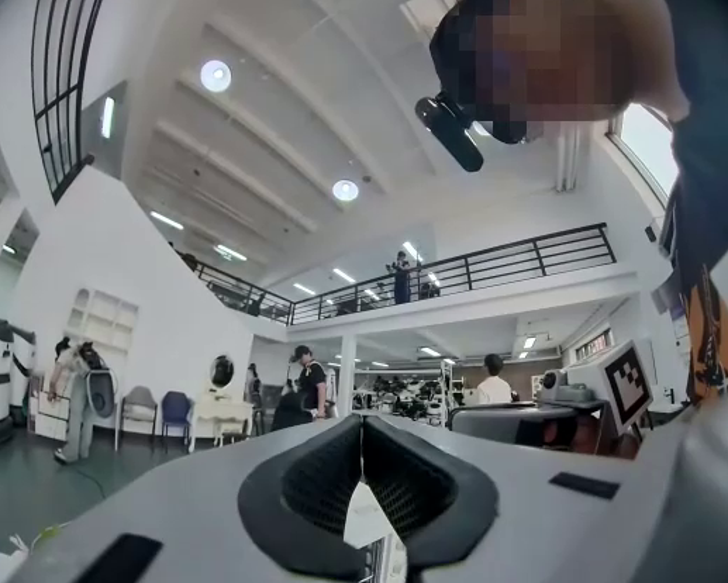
the spot at (x=269, y=189) camera range	456 cm
which farther the spot at (x=511, y=262) vs the spot at (x=445, y=333)	The spot at (x=445, y=333)
depth reading for the spot at (x=389, y=172)	418 cm
distance camera to the spot at (x=473, y=223)	380 cm
